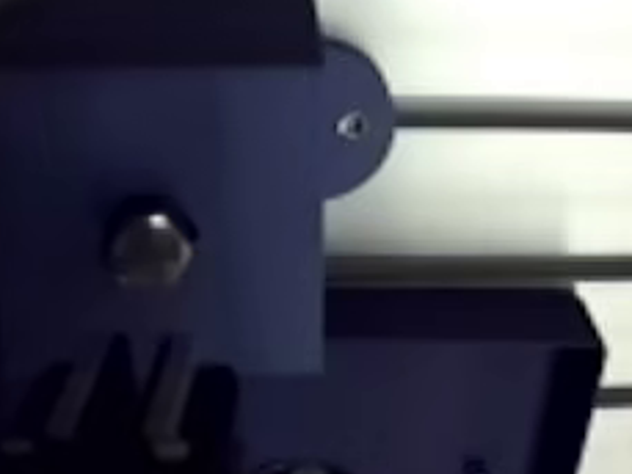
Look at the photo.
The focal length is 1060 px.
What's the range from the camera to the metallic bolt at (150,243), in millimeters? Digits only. 219
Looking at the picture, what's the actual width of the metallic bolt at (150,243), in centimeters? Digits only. 1.7
